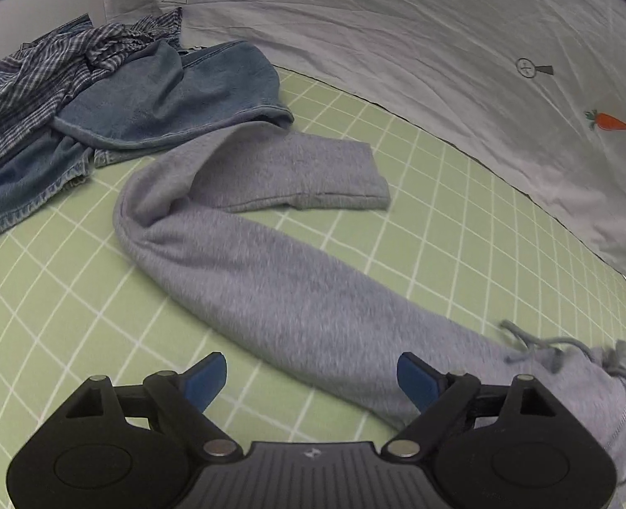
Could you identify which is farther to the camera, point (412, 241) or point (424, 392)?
point (412, 241)

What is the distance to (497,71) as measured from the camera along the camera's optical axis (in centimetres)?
30.5

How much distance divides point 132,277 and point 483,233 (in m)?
0.324

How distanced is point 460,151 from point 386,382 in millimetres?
333

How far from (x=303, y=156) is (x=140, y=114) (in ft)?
0.540

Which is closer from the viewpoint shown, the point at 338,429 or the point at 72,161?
the point at 338,429

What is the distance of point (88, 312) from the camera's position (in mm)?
176

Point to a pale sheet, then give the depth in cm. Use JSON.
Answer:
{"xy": [437, 64], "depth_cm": 34.5}

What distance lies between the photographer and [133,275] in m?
0.198

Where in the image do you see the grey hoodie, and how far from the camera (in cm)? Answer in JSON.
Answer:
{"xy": [295, 297], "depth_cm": 19.8}

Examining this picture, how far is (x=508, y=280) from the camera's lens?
269mm

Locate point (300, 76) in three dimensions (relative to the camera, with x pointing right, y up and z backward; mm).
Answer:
(-17, 253, -390)

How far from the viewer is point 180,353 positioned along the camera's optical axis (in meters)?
0.178

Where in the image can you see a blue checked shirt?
(41, 76)

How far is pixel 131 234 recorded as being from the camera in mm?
187

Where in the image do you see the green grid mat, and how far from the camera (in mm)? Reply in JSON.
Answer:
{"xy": [62, 314], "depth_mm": 170}

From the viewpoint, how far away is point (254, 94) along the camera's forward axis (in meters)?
0.293

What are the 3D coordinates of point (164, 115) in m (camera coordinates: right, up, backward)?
(-0.143, 0.140, -0.260)

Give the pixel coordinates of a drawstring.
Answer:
(532,343)

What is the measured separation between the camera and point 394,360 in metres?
0.179

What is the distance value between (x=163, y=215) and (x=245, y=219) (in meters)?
0.061

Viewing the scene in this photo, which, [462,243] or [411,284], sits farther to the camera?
[462,243]

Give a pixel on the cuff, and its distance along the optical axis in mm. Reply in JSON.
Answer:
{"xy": [353, 176], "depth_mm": 275}
